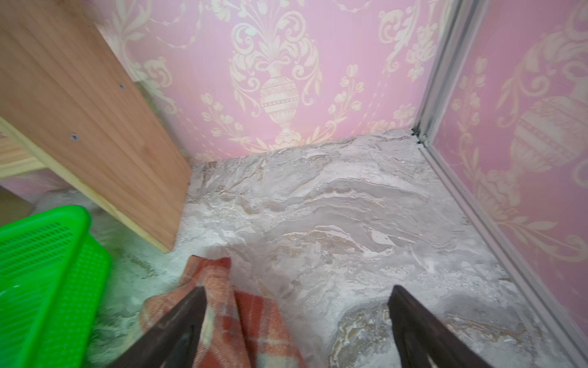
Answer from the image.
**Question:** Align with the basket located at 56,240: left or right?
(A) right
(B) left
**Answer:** B

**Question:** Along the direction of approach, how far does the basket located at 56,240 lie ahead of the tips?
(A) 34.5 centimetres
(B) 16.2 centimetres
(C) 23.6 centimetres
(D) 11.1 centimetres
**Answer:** B

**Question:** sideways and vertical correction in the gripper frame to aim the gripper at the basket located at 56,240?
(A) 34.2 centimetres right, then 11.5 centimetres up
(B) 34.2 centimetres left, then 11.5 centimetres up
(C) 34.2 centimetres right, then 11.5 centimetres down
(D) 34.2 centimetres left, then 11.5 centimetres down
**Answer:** D

